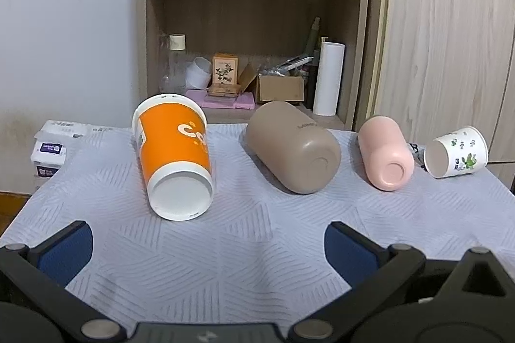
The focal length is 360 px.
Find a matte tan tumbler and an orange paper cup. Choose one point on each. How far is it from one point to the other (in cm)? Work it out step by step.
Matte tan tumbler: pixel (298, 150), depth ≈ 34.5 cm
Orange paper cup: pixel (169, 123), depth ≈ 36.1 cm
Gap in the image plane ≈ 12.9 cm
Depth gap = 36.1 - 34.5 = 1.6 cm
Straight-line distance = √(gap in the image plane² + depth gap²) = √(12.9² + 1.6²) = 13.0 cm
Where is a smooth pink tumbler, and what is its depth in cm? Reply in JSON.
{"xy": [387, 156], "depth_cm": 35.9}
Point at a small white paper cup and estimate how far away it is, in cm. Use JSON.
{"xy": [460, 152], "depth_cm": 38.0}
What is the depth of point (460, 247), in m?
0.273
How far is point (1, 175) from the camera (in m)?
1.314
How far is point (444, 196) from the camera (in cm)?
36.0
